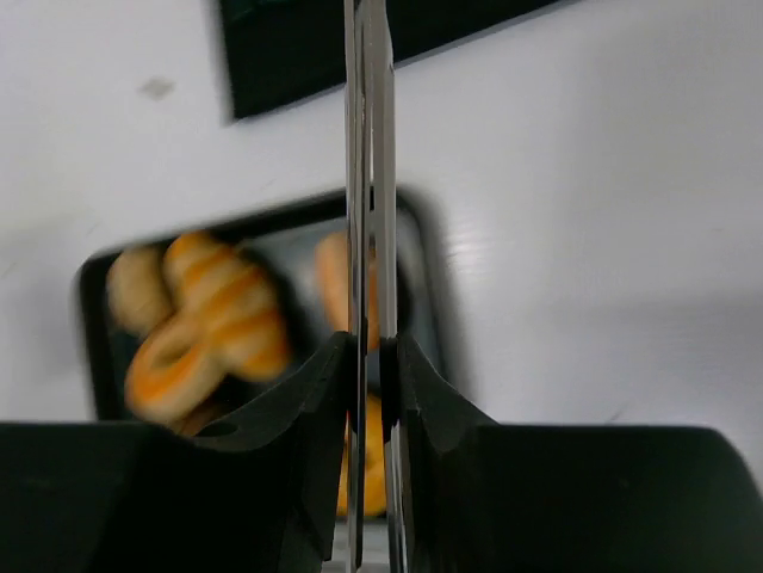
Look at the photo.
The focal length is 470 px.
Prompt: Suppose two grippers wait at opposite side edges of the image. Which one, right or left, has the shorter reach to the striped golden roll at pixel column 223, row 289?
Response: left

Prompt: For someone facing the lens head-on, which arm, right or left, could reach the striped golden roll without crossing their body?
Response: right

